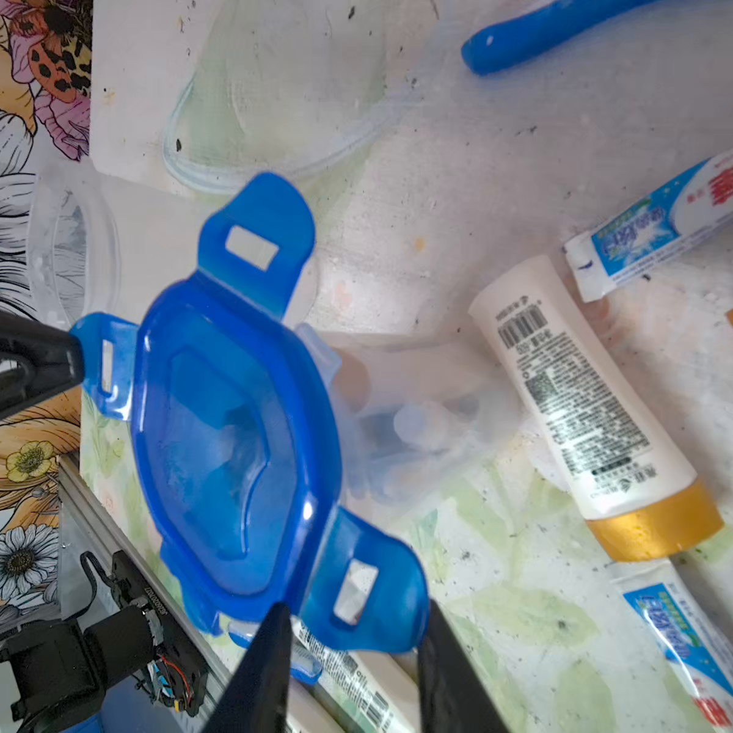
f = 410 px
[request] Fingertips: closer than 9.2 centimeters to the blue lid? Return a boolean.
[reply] True
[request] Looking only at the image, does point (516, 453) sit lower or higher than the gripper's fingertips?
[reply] Higher.
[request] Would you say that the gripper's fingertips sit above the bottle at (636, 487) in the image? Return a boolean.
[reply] False.
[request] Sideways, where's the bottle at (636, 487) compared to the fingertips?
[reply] Right by 10.8 centimeters.
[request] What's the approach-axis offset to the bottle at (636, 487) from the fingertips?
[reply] 6.2 centimeters.
